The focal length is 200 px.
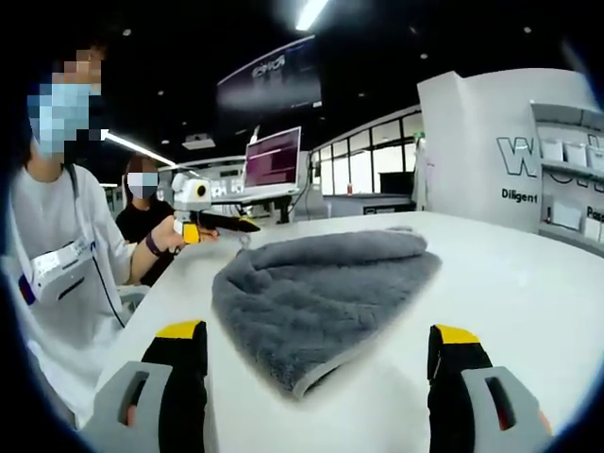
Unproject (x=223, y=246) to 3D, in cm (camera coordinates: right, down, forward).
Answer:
(-24.4, 2.9, 49.7)

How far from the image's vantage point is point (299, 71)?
0.548m

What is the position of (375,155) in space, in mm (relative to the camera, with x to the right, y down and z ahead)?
(1430, -1892, 4269)

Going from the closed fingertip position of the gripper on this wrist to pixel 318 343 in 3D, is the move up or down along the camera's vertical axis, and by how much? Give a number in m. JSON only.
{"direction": "down", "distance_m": 0.034}

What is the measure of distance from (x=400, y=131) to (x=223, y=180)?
516.3 centimetres

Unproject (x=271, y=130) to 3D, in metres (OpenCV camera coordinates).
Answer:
(-0.188, -0.462, 0.777)

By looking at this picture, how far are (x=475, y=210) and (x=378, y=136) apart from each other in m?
2.925

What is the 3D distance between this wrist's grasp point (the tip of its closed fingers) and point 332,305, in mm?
81

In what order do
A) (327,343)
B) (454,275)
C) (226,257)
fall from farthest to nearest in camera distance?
(226,257), (454,275), (327,343)

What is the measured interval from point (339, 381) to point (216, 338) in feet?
0.410

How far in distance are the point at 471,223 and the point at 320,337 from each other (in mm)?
884

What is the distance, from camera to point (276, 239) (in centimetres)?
54.8

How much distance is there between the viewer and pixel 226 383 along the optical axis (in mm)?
112

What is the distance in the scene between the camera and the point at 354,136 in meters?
4.817

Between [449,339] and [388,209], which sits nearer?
[449,339]

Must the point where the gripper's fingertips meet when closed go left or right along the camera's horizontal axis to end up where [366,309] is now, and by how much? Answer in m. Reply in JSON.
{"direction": "right", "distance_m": 0.043}

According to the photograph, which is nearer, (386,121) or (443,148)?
(443,148)

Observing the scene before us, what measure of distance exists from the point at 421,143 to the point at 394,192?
1.539 meters

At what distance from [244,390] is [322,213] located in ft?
9.031

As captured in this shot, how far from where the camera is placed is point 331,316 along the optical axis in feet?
0.614

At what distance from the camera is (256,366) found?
135 millimetres

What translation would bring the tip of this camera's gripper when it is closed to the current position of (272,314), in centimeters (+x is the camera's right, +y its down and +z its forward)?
(-5.3, 2.4, 5.9)

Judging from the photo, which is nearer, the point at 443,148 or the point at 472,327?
the point at 472,327

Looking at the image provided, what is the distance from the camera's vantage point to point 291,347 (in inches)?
5.60

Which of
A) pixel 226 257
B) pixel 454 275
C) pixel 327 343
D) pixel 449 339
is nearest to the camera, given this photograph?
pixel 449 339

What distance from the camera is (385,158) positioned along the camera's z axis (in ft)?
13.078
